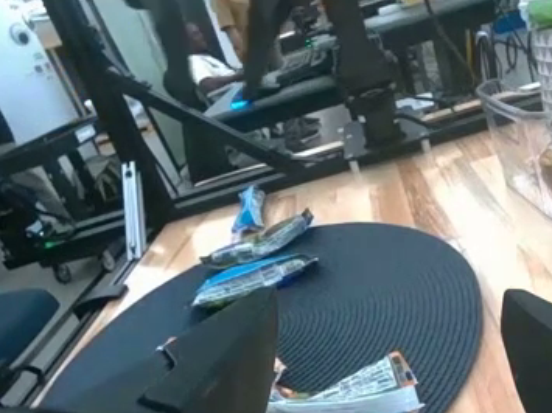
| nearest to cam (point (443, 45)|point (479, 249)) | point (479, 249) |
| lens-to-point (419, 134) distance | 28.6 inches |
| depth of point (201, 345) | 3.1 inches |
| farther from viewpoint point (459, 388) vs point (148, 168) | point (148, 168) |
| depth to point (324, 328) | 15.9 inches |
